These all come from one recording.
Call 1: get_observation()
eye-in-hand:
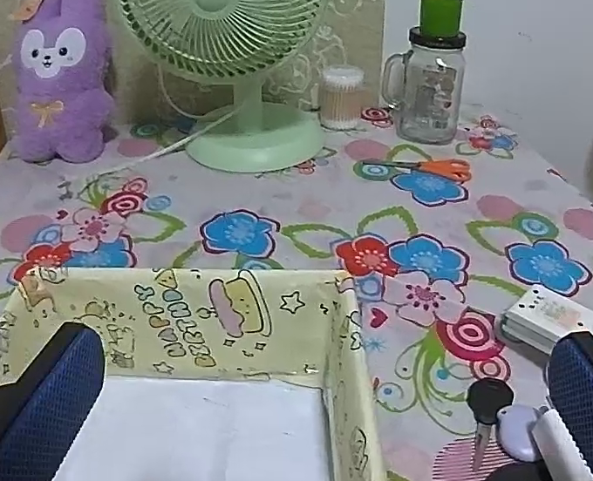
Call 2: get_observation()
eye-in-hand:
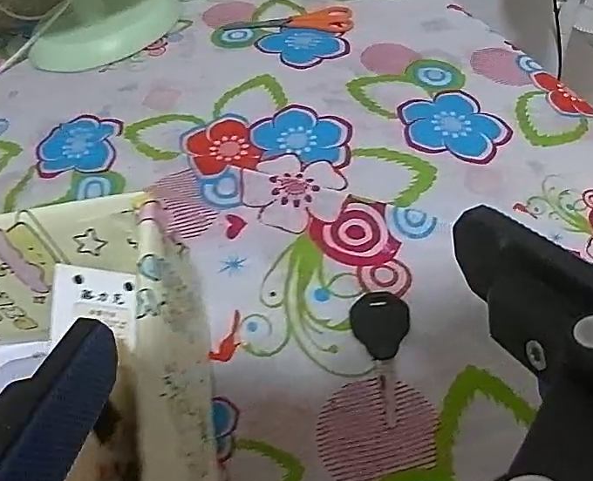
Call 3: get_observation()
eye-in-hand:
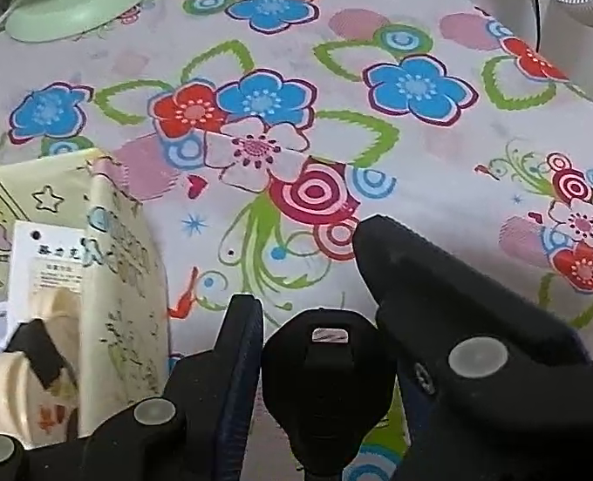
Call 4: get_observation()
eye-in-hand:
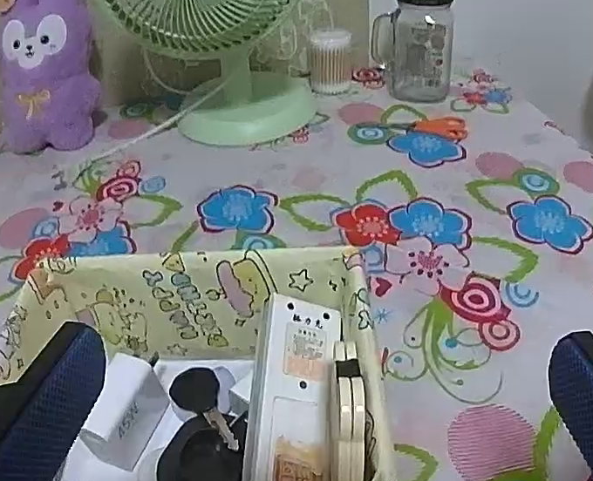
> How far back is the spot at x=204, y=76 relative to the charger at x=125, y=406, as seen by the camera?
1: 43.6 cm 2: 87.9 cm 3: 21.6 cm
1
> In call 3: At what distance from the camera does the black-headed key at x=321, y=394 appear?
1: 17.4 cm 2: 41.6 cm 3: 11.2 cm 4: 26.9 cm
3
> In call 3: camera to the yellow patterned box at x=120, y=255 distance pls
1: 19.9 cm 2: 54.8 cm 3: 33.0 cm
1
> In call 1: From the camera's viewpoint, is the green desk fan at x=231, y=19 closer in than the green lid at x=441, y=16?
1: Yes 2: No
1
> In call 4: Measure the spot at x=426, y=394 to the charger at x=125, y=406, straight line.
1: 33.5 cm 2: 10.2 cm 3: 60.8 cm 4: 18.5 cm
4
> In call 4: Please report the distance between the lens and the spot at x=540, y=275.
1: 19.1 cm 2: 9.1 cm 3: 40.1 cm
3
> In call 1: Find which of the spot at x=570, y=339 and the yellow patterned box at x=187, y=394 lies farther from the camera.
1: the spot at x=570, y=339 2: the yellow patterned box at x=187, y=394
2
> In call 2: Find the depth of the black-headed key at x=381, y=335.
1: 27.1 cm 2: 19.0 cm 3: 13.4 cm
1
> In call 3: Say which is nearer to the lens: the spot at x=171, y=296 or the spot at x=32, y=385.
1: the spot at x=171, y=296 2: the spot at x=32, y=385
2
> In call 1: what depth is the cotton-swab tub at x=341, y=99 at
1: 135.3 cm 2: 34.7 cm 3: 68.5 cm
3
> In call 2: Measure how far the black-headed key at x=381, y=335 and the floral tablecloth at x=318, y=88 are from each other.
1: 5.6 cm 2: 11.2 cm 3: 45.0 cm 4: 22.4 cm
4
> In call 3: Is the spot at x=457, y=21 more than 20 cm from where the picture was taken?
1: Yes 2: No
1
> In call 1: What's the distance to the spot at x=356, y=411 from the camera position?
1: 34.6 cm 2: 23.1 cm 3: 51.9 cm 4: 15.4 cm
2
